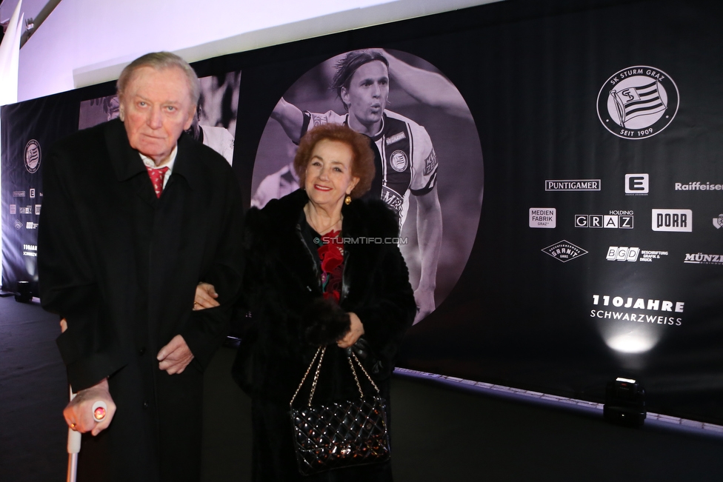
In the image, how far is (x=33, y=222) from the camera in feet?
24.7

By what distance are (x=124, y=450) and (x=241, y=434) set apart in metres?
1.88

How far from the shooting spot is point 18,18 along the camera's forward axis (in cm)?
789

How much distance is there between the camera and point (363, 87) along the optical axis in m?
4.35

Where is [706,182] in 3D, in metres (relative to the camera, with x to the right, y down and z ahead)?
(2.09, -0.35, 3.09)

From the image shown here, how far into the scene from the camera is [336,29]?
4.59 m

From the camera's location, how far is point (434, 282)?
159 inches

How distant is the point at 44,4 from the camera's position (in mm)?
7363

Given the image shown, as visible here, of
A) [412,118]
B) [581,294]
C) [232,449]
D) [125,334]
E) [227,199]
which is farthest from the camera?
[412,118]

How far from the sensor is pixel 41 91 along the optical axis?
7777 mm

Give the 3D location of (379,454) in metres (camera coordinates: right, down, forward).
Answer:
(0.06, 0.71, 1.69)

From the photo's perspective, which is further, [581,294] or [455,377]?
[455,377]

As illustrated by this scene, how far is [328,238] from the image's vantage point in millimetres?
1893

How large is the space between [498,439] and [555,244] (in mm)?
1373

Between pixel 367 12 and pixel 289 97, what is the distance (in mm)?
1060

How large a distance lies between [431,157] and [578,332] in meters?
1.68

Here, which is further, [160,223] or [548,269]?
[548,269]

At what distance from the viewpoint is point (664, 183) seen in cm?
321

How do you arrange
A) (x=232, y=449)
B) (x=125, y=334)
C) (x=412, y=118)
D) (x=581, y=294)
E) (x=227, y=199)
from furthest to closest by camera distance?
(x=412, y=118)
(x=581, y=294)
(x=232, y=449)
(x=227, y=199)
(x=125, y=334)

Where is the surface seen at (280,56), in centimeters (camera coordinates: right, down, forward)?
(-78, -178, 491)

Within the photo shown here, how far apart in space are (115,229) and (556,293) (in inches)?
119

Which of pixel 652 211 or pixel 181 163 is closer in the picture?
pixel 181 163

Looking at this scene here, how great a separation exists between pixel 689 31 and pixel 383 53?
7.07ft
